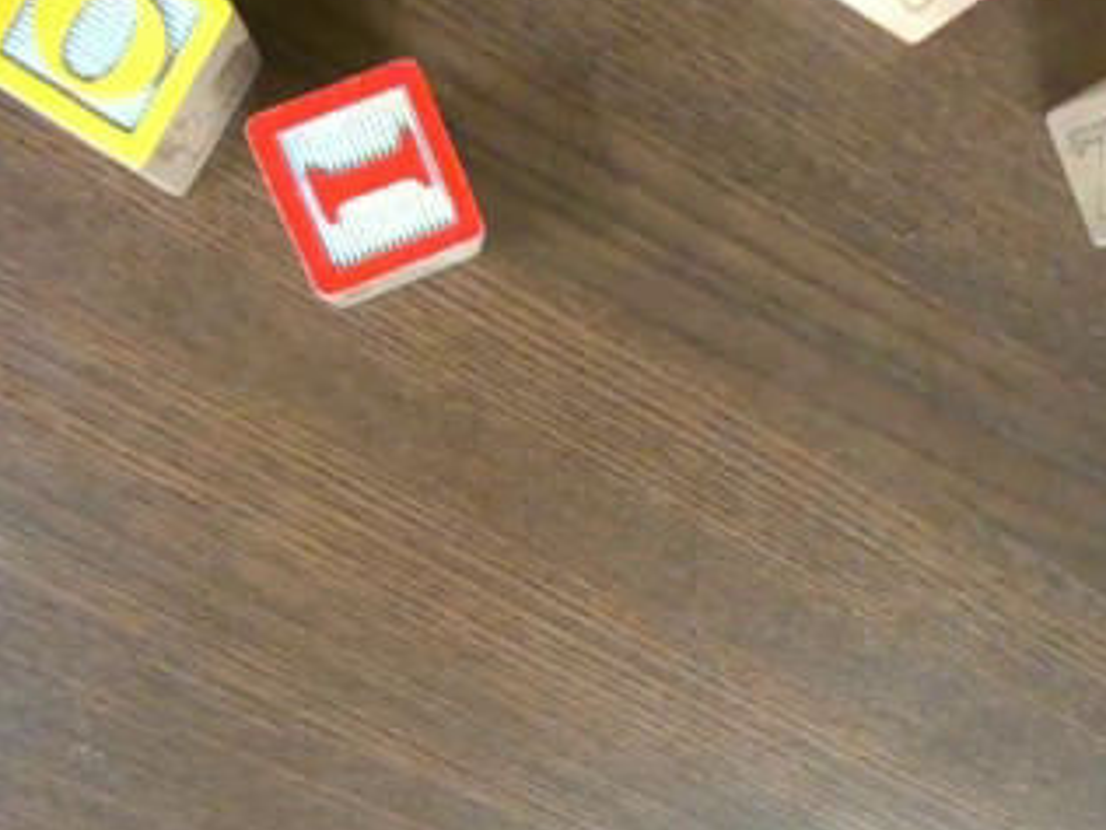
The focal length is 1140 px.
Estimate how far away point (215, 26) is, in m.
0.175
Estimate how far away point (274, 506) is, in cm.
21.9
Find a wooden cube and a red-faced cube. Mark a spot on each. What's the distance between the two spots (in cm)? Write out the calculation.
Wooden cube: pixel (106, 36), depth ≈ 17.3 cm
Red-faced cube: pixel (348, 148), depth ≈ 18.2 cm
Offset in the image plane ≈ 3.8 cm
Depth offset = 18.2 − 17.3 = 0.9 cm
Straight-line distance = √(offset in the image plane² + depth offset²) = √(3.8² + 0.9²) = 3.9 cm
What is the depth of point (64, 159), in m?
0.203
